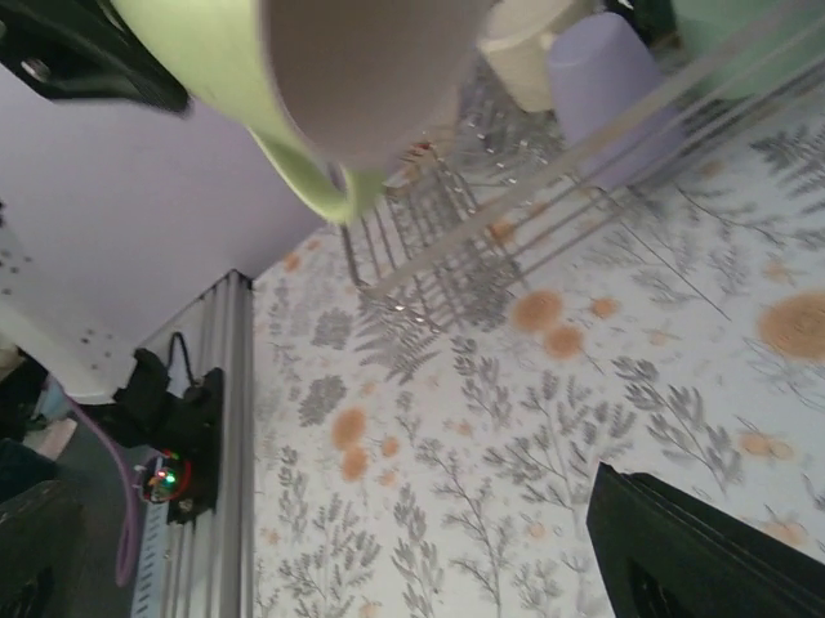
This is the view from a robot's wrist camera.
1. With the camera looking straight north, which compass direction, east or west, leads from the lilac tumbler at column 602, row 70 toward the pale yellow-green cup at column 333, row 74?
West
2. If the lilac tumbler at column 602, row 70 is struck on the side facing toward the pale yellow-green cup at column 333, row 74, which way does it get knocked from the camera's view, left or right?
Right
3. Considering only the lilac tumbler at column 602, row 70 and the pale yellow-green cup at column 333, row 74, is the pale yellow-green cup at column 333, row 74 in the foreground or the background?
The foreground
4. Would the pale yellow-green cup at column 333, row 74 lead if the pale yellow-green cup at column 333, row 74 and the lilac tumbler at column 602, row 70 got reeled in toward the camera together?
Yes
